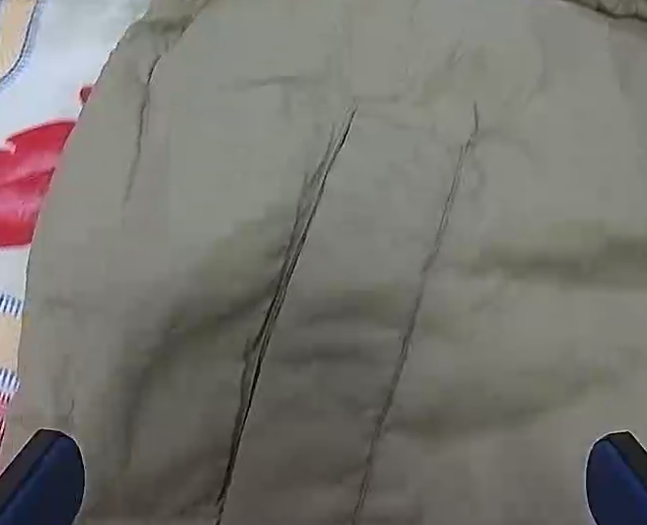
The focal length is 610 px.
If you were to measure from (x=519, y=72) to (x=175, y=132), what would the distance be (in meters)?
0.111

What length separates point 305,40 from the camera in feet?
0.614

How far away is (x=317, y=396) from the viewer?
0.161 m

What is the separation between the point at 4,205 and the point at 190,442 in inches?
4.19

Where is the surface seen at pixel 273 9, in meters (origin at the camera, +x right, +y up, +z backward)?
(-0.017, 0.084, -0.191)

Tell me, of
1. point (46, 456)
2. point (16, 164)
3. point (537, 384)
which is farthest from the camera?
point (16, 164)

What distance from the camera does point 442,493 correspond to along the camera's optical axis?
0.157m

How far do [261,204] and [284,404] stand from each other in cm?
5.5

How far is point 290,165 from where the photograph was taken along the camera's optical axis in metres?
0.173

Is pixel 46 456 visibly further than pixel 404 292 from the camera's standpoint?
No

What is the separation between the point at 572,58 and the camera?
7.51 inches

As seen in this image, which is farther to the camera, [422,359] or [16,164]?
[16,164]

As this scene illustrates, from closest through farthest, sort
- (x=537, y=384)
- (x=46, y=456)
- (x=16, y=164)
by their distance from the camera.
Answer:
(x=46, y=456) < (x=537, y=384) < (x=16, y=164)

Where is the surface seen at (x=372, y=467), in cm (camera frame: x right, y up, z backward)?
(1.3, -5.5, -15.9)

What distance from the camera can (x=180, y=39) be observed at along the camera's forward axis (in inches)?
7.56

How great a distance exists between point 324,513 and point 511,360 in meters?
0.066

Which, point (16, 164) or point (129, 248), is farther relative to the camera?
point (16, 164)

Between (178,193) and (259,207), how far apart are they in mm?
24

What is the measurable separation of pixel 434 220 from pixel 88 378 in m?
0.105

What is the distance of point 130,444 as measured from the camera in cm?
15.3

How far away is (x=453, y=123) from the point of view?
0.587 ft

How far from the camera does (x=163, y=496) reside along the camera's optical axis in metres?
0.154

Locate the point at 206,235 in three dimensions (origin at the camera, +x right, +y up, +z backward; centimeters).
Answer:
(-3.2, 0.7, -16.5)
